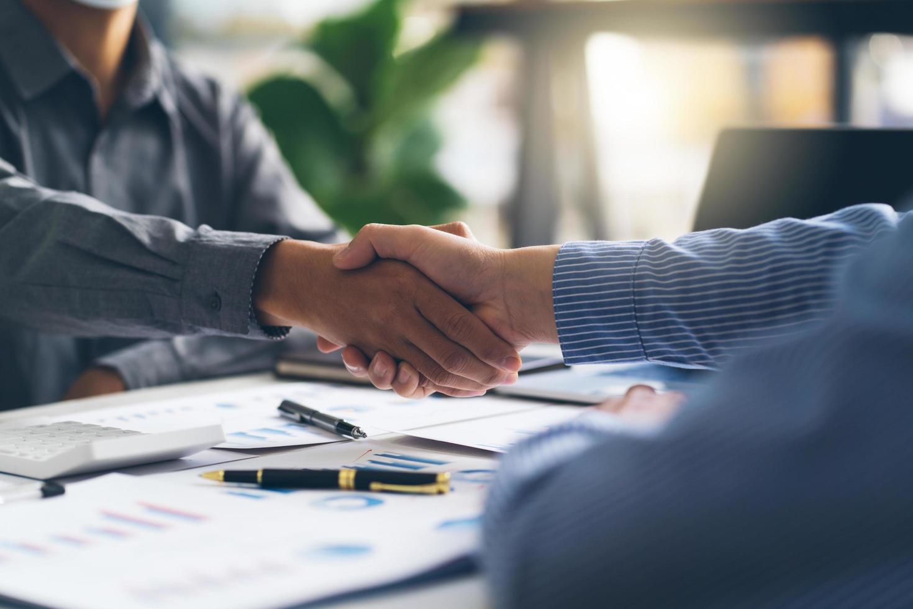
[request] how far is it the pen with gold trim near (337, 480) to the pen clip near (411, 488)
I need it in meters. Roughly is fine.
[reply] Approximately 0.04 meters.
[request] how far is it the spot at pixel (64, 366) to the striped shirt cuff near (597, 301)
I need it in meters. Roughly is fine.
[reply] Approximately 0.63 meters.
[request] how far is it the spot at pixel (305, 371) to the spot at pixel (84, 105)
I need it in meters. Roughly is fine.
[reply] Approximately 0.41 meters.
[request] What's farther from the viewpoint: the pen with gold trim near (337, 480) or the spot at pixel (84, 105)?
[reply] Looks like the spot at pixel (84, 105).
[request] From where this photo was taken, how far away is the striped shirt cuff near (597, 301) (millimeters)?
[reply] Its depth is about 945 millimeters.
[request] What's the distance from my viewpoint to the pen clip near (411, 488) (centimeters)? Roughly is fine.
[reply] Estimated at 78 centimeters.
